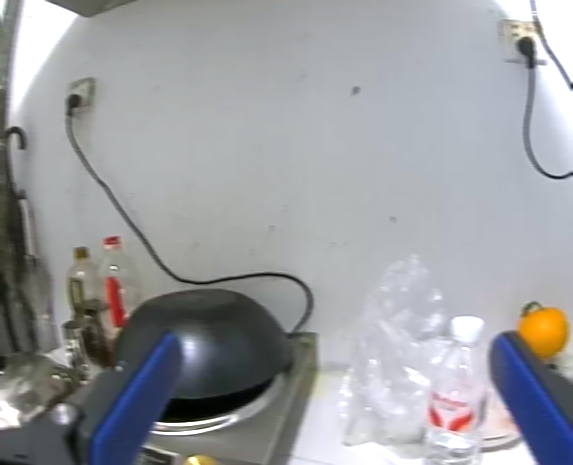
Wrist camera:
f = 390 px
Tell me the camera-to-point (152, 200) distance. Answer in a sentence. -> The estimated depth of point (152, 200) from the camera is 796 millimeters.
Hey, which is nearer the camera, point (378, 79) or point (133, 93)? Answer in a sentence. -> Between point (133, 93) and point (378, 79), the nearer to the camera turns out to be point (378, 79).
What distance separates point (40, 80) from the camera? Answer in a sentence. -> Point (40, 80) is at a depth of 869 millimeters.
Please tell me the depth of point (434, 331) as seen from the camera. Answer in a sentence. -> In this image, the depth of point (434, 331) is roughly 495 millimeters.
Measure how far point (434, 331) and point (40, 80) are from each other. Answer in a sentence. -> The real-world distance between point (434, 331) and point (40, 80) is approximately 1145 millimeters.
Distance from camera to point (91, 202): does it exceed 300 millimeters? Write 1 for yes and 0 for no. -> 1
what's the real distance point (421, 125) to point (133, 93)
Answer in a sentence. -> A string stretched from point (421, 125) to point (133, 93) would measure 624 millimeters.
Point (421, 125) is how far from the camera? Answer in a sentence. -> The range from the camera to point (421, 125) is 631 millimeters.
